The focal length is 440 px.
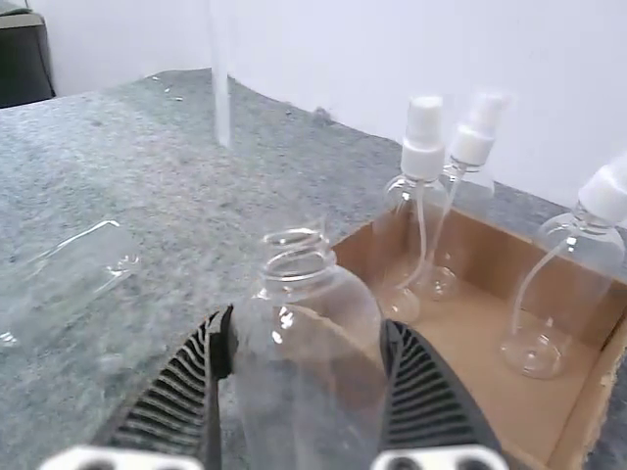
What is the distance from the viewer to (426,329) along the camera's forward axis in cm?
29.3

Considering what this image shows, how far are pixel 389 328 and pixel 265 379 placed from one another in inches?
1.39

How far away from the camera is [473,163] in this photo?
0.859 feet

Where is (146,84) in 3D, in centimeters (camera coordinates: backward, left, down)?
(-65.7, 26.2, -22.4)

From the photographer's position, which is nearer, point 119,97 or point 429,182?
point 429,182

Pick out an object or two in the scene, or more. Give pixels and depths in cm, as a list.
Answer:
- bottle (306,343): 11.2 cm
- box (480,334): 29.4 cm
- thin white tube (220,88): 66.6 cm

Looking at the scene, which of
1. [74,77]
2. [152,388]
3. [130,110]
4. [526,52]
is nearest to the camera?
[152,388]

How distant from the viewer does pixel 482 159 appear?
10.25 inches

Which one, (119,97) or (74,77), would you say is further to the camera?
(74,77)

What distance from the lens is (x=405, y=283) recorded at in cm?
31.8

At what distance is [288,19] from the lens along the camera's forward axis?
0.59 m

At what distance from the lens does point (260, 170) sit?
0.46 meters

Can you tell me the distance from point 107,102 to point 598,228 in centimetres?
58.5

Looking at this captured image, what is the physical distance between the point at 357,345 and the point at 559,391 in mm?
207

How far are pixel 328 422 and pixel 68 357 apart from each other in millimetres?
208

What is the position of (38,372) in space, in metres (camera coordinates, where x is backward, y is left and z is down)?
(-0.249, 0.160, 0.077)

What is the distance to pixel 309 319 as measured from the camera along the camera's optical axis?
0.371 ft

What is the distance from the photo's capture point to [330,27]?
550mm
